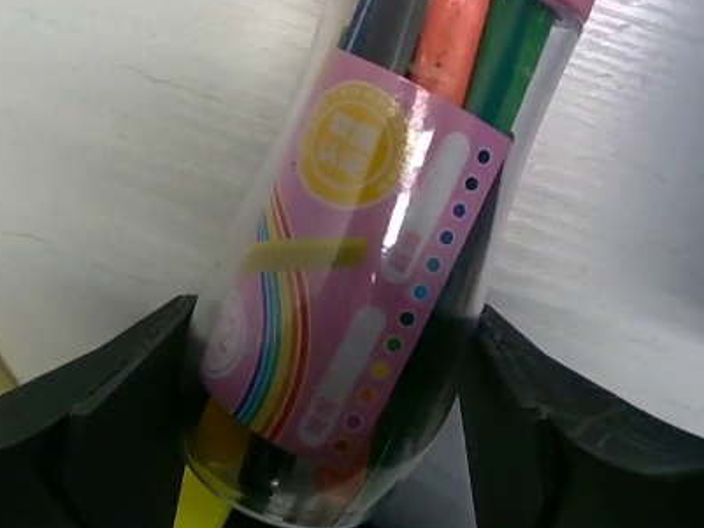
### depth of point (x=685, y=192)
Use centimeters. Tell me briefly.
The z-distance from the camera to point (x=685, y=192) is 14.3 centimeters.

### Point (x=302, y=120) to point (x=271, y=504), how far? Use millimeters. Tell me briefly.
The actual distance between point (x=302, y=120) and point (x=271, y=504) is close to 66 millimeters.

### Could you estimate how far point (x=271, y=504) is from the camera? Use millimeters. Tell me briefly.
Point (x=271, y=504) lies at roughly 119 millimeters from the camera.

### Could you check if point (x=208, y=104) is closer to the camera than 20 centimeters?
yes

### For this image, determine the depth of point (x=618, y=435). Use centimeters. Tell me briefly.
In camera coordinates, point (x=618, y=435) has a depth of 7.7 centimeters.

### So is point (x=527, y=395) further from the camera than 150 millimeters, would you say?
no

